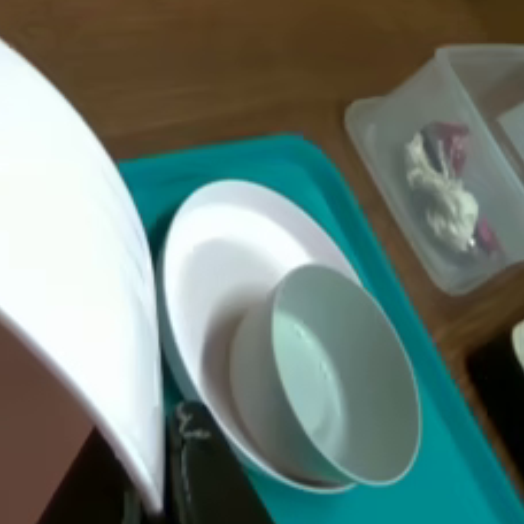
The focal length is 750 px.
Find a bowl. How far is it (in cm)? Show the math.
Position in the image: (322, 375)
Edge pixels: (325, 267), (325, 481)
Size in pixels = 481 - 267 = 214 px
True size: about 11.7 cm
Depth = focal length * true size / size in pixels = 750 * 11.7 / 214 = 41.0 cm
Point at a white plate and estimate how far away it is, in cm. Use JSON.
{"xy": [244, 237], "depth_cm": 47.5}
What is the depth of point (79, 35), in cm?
48.3
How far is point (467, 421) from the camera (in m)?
0.521
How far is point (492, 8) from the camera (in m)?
1.101
